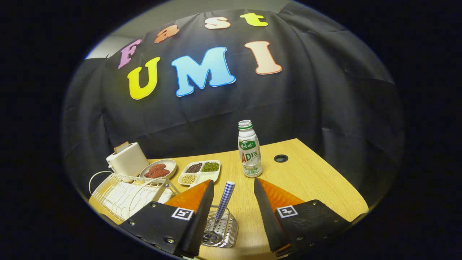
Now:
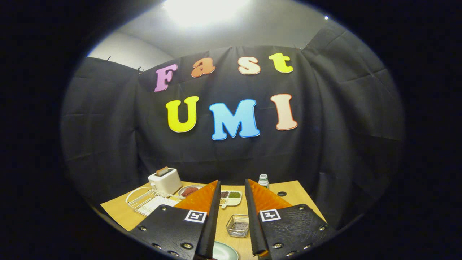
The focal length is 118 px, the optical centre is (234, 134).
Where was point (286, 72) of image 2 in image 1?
[260, 25]
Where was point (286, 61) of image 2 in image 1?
[259, 18]
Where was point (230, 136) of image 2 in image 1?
[198, 87]
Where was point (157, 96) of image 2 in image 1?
[120, 72]
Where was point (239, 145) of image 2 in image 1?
[212, 97]
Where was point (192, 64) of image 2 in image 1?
[157, 34]
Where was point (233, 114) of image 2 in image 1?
[199, 63]
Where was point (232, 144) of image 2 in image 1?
[202, 98]
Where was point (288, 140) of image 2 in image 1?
[274, 86]
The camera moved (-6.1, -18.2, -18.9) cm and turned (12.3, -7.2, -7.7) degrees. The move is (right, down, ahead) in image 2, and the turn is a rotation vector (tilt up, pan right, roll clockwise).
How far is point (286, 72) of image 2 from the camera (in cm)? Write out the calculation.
In image 1: (260, 25)
Lens distortion: too large to triangulate
Estimated depth ≈ 75.9 cm
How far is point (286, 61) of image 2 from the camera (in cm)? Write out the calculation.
In image 1: (259, 18)
Lens distortion: too large to triangulate
Estimated depth ≈ 75.0 cm
